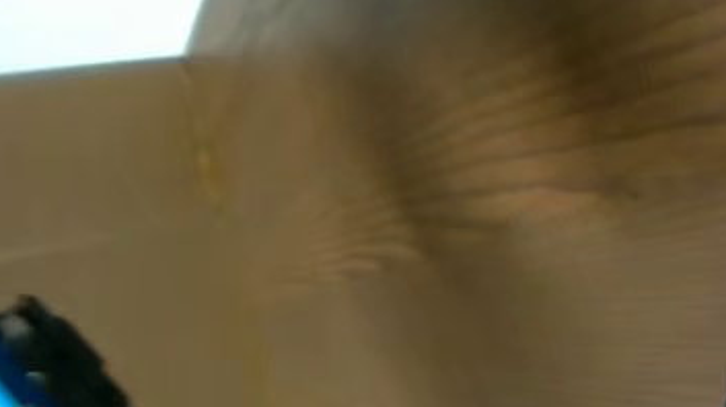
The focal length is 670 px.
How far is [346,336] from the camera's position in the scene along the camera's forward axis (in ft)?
1.819

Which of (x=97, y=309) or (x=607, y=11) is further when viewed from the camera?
(x=97, y=309)

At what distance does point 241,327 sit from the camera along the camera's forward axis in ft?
2.865

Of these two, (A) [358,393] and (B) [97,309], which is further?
(B) [97,309]

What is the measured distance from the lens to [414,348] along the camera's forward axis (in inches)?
17.64

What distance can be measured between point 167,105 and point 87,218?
7.13 inches

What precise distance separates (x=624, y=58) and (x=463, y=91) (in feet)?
0.343

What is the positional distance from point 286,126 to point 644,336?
0.389 meters

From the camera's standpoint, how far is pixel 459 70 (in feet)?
1.109

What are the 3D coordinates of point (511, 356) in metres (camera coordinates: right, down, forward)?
(0.078, 0.080, 0.349)

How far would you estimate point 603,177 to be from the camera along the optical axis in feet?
0.870

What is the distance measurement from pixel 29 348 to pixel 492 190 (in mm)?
215

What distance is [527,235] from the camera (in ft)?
1.037

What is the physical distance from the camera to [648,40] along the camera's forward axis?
23.2 cm

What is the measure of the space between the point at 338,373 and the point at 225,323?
313mm

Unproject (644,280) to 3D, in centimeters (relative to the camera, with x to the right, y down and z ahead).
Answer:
(10.9, 3.0, 25.6)

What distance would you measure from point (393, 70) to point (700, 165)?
211 millimetres

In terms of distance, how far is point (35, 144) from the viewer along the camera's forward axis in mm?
808

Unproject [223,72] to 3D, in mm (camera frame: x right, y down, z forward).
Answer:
(-154, -144, 738)

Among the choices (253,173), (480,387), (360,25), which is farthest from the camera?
(253,173)

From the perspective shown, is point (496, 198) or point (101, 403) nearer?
point (101, 403)

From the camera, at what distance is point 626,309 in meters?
0.268

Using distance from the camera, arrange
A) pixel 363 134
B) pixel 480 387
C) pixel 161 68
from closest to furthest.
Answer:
pixel 480 387 → pixel 363 134 → pixel 161 68
